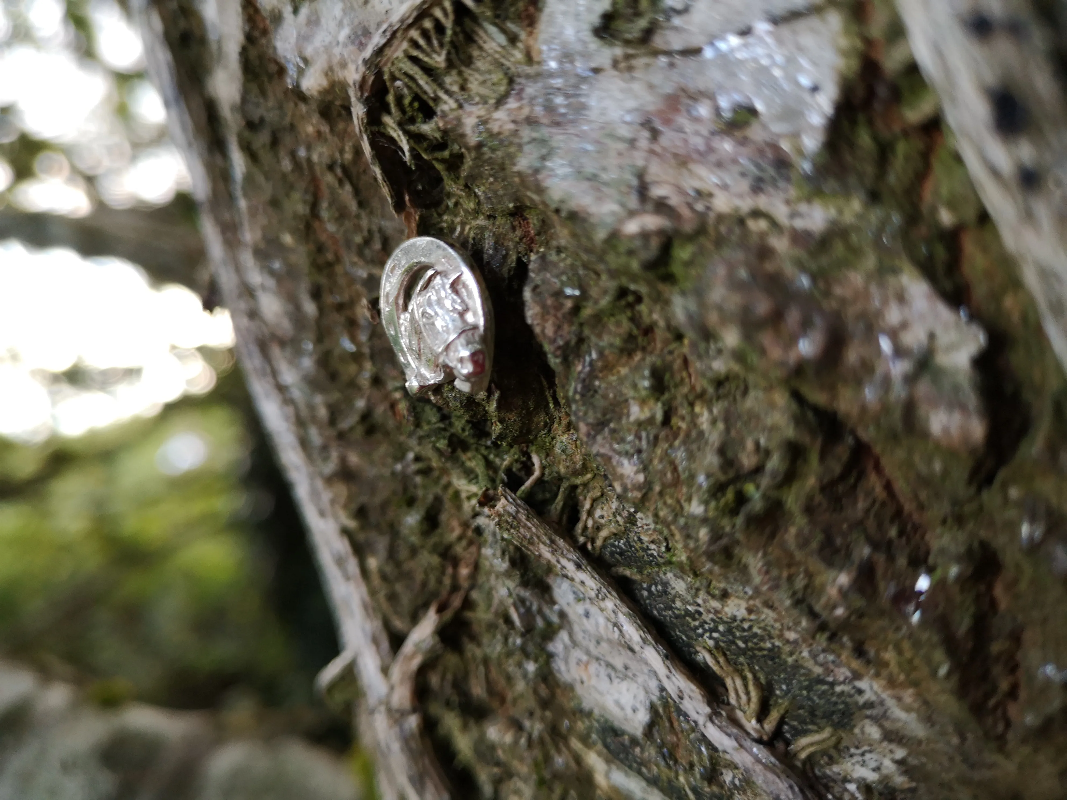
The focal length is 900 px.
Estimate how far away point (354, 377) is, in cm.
10.2
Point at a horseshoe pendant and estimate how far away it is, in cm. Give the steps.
Position in the image: (437, 316)
Edge pixels: (412, 239), (463, 390)
Size in the image = √((463 − 412)² + (390 − 239)²) = 159 px
Real size ≈ 1.4 cm
Depth = focal length × real size / size in the image = 900 × 1.4 / 159 = 7.9 cm
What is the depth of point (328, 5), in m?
0.079
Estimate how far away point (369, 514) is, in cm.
10.8
